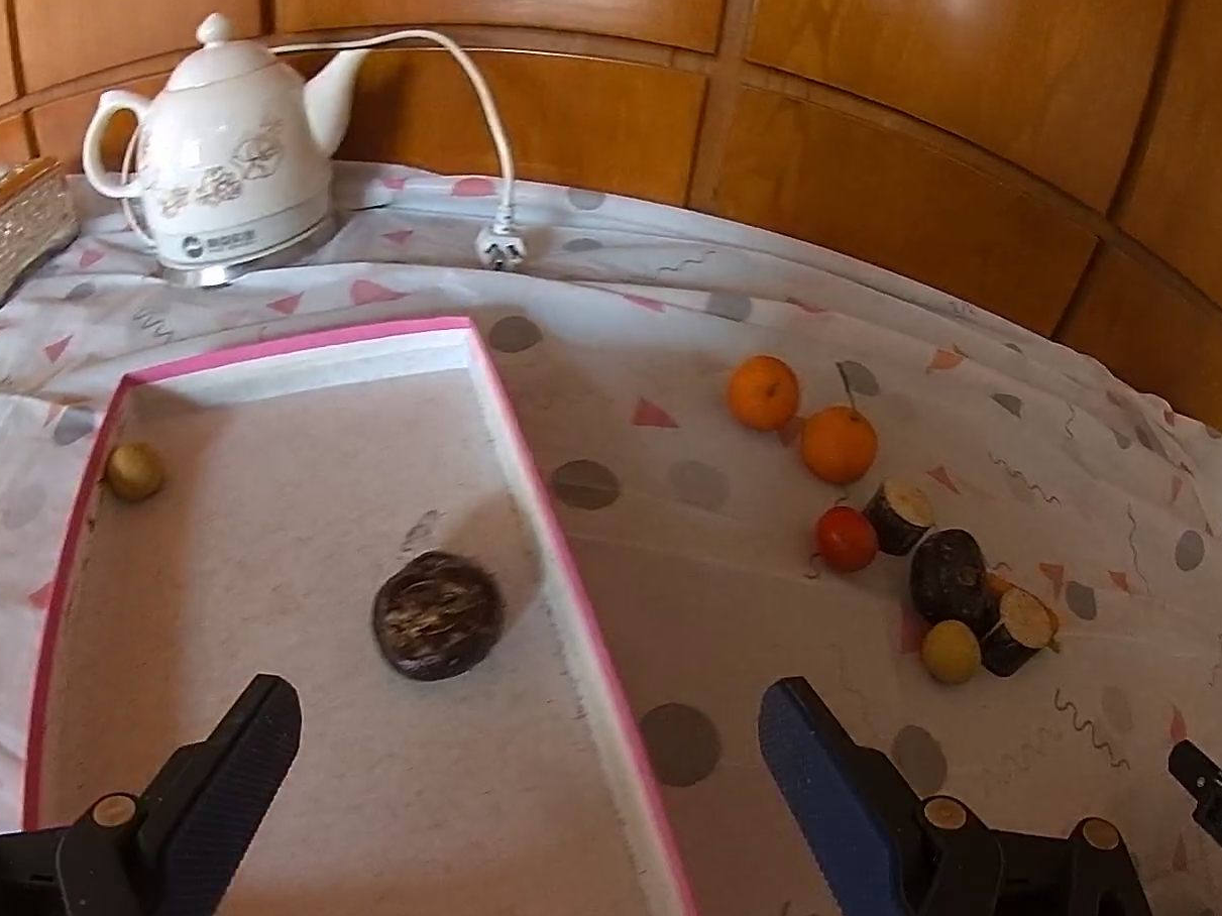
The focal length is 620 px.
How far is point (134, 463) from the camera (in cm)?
22.9
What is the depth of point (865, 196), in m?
0.397
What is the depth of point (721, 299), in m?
0.353
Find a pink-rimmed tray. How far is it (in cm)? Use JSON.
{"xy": [458, 885], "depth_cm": 15.4}
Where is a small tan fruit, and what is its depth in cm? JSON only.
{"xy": [132, 465], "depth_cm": 22.9}
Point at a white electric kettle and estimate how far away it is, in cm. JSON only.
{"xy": [233, 142], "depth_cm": 32.0}
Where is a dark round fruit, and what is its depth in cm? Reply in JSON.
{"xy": [441, 611], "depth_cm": 19.0}
